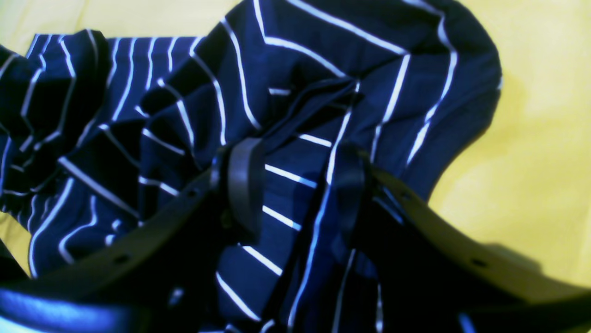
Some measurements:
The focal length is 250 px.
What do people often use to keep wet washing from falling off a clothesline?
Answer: Clothes pegs
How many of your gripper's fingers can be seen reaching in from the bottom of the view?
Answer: Two
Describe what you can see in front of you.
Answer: A crumpled navy cloth with thin white stripes lies in folds on a yellow surface. My two dark gripper fingers reach in from the bottom of the view, blurry and close to the camera.
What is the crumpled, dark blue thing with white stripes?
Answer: A piece of striped fabric, probably clothing
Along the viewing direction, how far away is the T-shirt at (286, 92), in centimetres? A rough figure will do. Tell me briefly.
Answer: About 14 cm from the camera.
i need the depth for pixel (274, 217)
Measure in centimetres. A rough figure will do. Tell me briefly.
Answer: About 15 cm from the camera.
